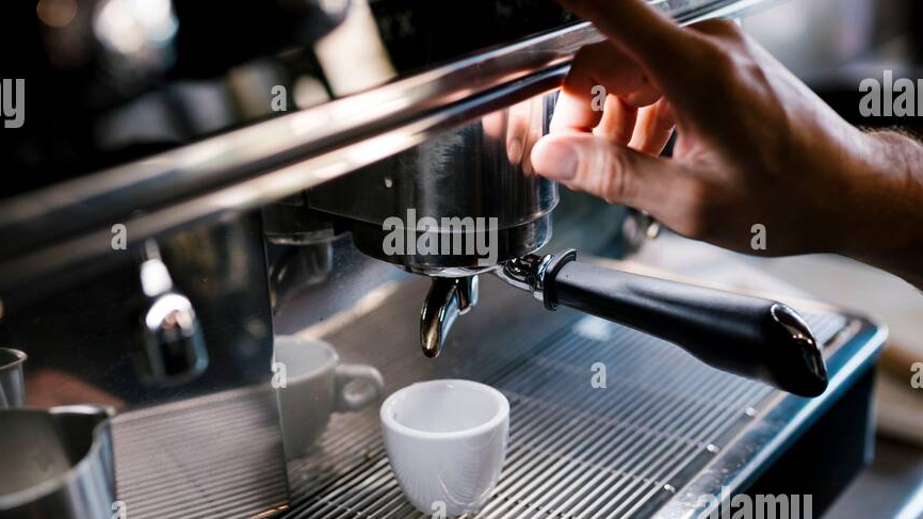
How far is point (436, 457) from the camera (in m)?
0.701
